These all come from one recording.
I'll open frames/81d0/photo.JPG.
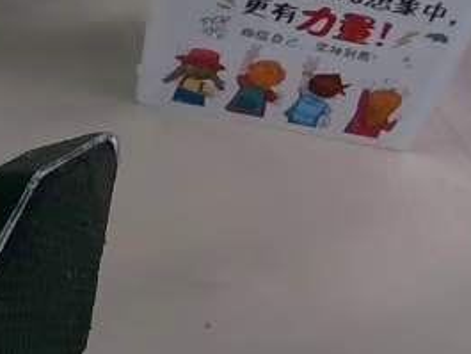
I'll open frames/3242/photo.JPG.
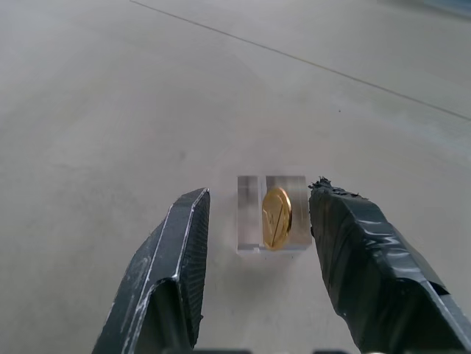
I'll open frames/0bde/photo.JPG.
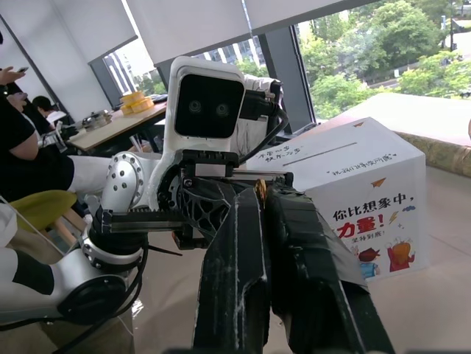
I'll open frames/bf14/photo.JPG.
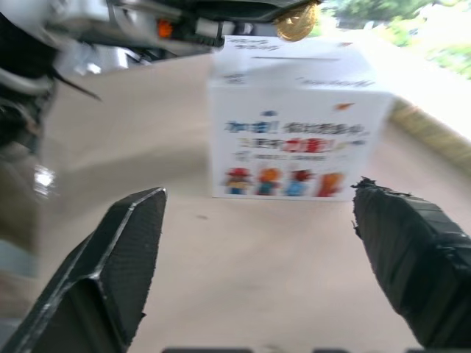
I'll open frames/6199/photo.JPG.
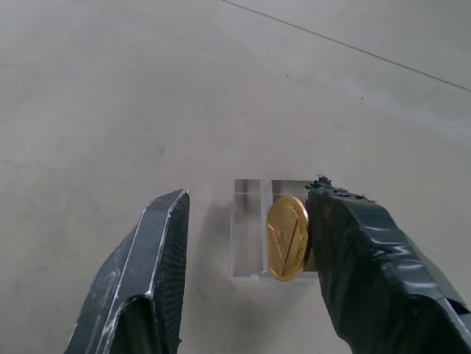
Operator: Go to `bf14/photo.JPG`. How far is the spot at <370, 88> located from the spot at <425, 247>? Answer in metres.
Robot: 0.237 m
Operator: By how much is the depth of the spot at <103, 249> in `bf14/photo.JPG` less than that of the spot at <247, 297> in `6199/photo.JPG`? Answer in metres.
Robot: 0.046 m
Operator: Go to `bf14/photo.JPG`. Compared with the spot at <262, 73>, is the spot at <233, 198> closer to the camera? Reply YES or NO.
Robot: NO
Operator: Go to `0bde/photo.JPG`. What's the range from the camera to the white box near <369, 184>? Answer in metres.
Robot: 0.288 m
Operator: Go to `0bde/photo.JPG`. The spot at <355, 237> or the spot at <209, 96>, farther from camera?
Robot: the spot at <355, 237>
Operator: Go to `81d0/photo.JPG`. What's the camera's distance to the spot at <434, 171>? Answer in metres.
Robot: 0.414 m
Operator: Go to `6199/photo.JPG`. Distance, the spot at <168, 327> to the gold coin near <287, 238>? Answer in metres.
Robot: 0.043 m
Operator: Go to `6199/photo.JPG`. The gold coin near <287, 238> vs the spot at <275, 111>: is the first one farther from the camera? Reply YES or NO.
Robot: NO
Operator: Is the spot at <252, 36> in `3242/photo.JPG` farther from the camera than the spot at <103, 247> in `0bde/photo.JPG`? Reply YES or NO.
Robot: NO
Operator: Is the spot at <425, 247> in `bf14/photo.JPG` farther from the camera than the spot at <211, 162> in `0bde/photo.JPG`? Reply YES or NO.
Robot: NO
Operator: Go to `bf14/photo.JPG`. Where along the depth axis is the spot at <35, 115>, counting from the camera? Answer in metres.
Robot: 0.297 m
